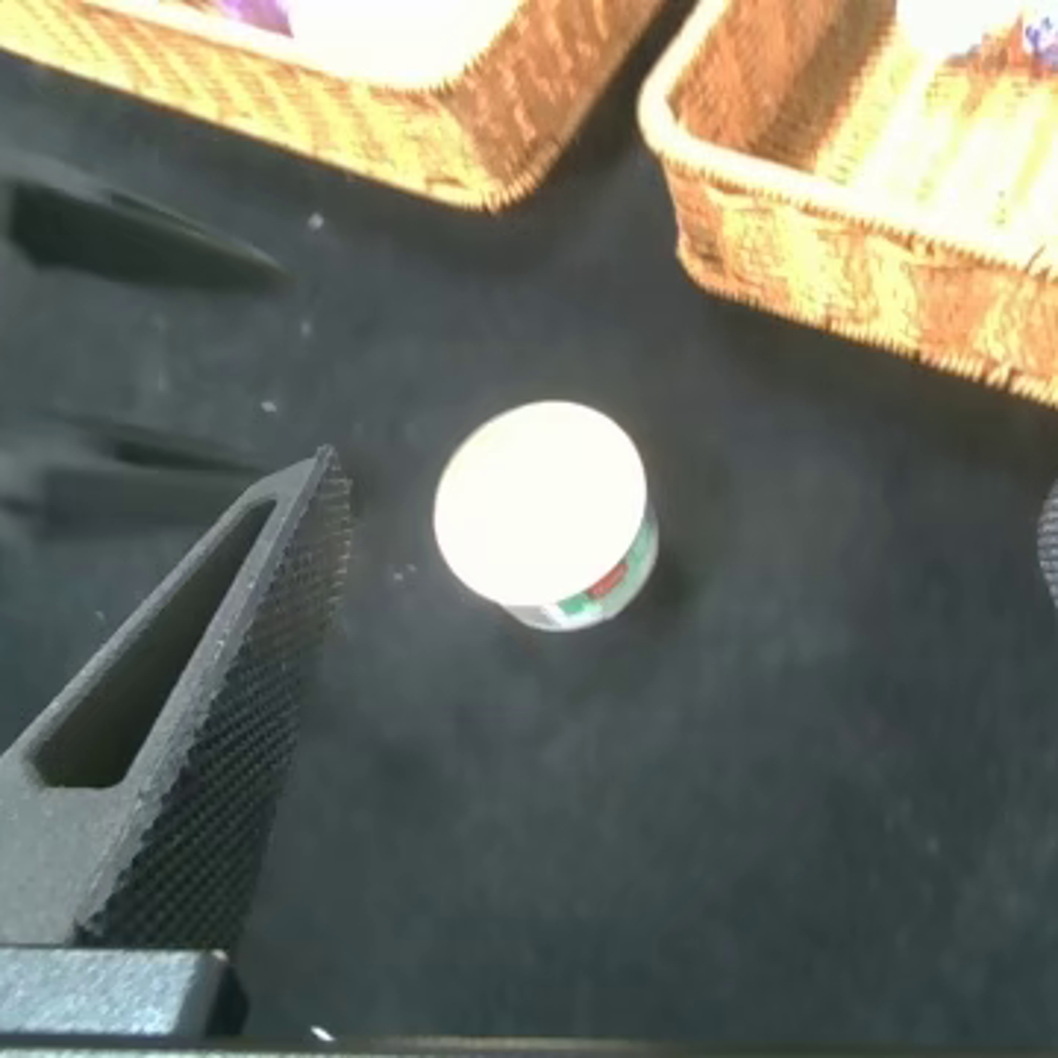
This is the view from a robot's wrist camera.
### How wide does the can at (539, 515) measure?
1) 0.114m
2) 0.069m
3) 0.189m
2) 0.069m

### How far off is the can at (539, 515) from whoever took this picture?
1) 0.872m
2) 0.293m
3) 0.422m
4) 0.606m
2) 0.293m

